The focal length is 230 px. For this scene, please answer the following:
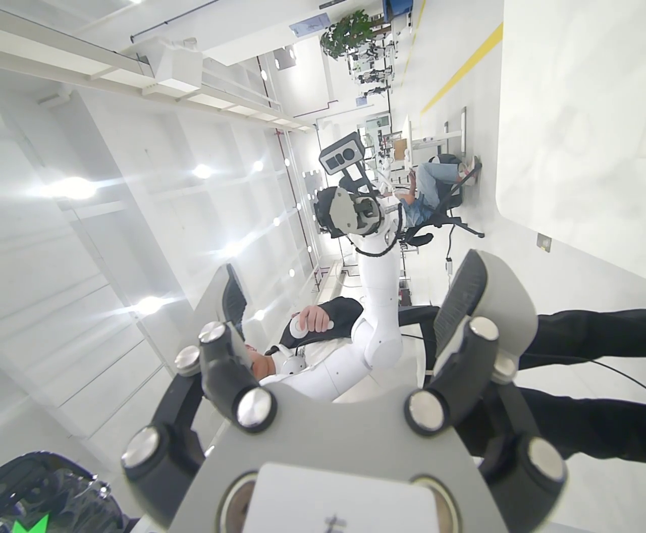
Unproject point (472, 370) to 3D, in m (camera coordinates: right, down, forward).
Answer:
(0.039, 0.036, 0.067)

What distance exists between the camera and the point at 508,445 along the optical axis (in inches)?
2.53

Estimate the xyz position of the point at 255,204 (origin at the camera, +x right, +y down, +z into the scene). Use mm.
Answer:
(-2440, -1265, 6261)

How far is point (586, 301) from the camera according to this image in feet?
3.906

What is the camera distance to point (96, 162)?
3935 millimetres

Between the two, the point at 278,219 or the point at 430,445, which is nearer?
the point at 430,445

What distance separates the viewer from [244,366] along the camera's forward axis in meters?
0.074

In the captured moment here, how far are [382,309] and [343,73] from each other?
775.0 cm

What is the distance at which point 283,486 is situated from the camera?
4.7 centimetres

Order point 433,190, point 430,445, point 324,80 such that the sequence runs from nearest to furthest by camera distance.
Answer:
point 430,445 < point 433,190 < point 324,80

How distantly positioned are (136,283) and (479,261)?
18.899 feet

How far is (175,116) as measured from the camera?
16.115 feet

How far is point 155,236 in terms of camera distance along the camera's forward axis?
14.195 ft

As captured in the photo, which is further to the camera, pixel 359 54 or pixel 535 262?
pixel 359 54

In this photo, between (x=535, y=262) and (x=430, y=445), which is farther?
(x=535, y=262)

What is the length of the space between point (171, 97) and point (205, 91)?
800 mm

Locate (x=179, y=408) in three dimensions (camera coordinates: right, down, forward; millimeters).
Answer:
(-49, 48, 68)

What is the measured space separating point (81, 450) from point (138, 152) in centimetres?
501.8

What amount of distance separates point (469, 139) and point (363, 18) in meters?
4.036

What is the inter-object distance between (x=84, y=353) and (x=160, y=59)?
536.0 cm

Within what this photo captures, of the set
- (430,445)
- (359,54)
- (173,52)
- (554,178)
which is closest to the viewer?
(430,445)

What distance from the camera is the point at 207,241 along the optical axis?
506.3 cm

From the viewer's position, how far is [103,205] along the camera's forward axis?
3.946 meters
